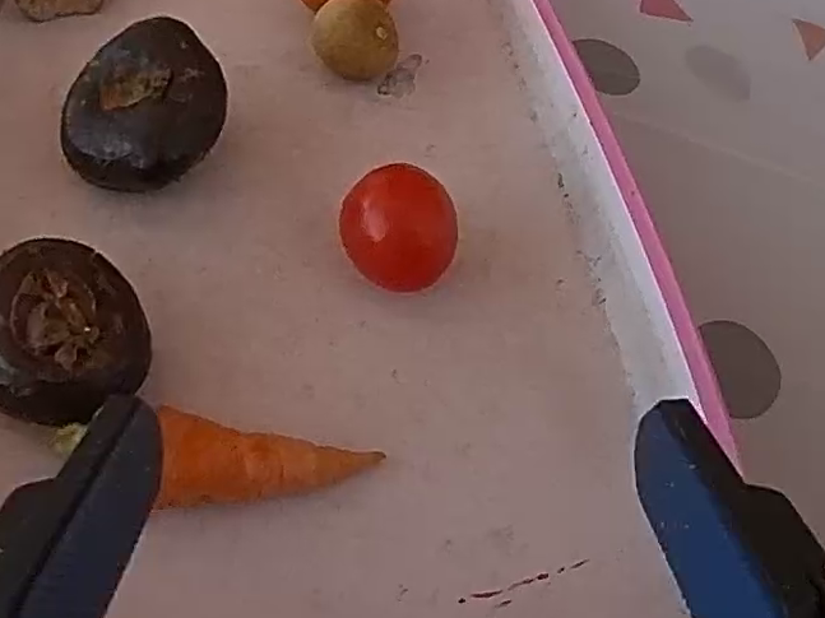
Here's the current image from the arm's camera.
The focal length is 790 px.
Query: Cutting away the image from the top down, is the small tan fruit at <356, 42> gone before the tomato at <399, 226>?
[1] yes
[2] no
Result: [1] yes
Query: Suppose the image is rotated 180 degrees. Which of the tomato at <399, 226> or the small tan fruit at <356, 42> would end up nearer the top edge?
[1] the small tan fruit
[2] the tomato
Result: [2] the tomato
